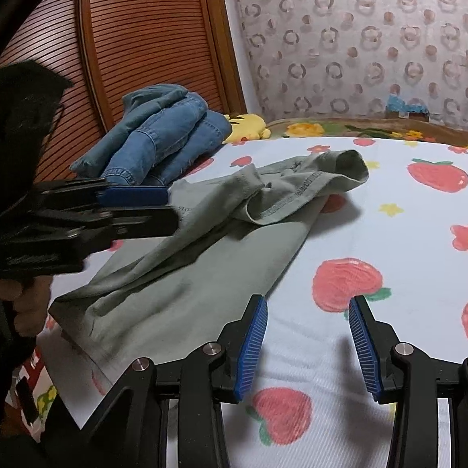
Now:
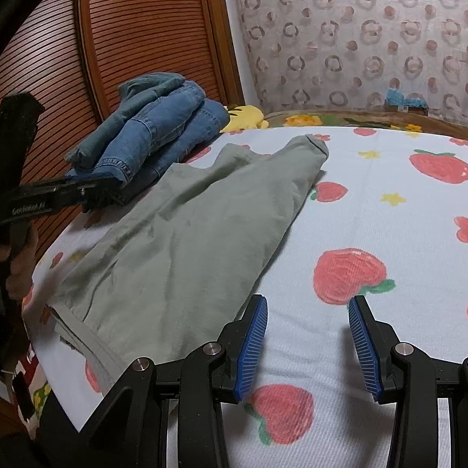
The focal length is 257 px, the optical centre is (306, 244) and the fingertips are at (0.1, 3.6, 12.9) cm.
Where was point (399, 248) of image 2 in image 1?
[396, 257]
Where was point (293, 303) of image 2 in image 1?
[293, 311]
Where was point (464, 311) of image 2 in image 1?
[458, 318]
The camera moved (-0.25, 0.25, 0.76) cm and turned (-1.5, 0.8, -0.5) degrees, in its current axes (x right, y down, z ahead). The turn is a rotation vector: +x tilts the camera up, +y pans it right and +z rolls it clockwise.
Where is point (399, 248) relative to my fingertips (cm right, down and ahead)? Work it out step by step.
Match in image 1: (396, 257)
Lens distortion: small
With the camera's turn undone = (396, 257) rotated by (1.5, -0.8, 0.5) degrees = (392, 251)
Disparity in x = 392 - 399 = -7 px, too small to triangulate
Estimated depth: about 16.8 cm
Right of the camera: about 6.3 cm
Down from the camera: about 0.3 cm
Offset = (right, down, depth) - fingertips = (6.3, 0.3, 16.8) - (0.1, 3.6, 12.9) = (6.2, -3.3, 3.9) cm
Would closing now pinch that exact spot? no
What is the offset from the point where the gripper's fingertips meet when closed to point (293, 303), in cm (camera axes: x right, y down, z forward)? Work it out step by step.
Match in image 1: (293, 311)
Lens distortion: small
With the camera's turn undone = (293, 311) rotated by (1.5, -0.8, 0.5) degrees = (289, 304)
Disparity in x = 289 - 293 = -4 px, too small to triangulate
Estimated depth: about 14.8 cm
Right of the camera = (x - centre x) * depth / focal length = (293 - 306) * 14.8 / 257 = -0.7 cm
Down from the camera = (y - centre y) * depth / focal length = (303 - 244) * 14.8 / 257 = 3.4 cm
Offset = (right, down, depth) - fingertips = (-0.7, 3.4, 14.8) - (0.1, 3.6, 12.9) = (-0.8, -0.2, 1.9) cm
Would closing now pinch that exact spot? no
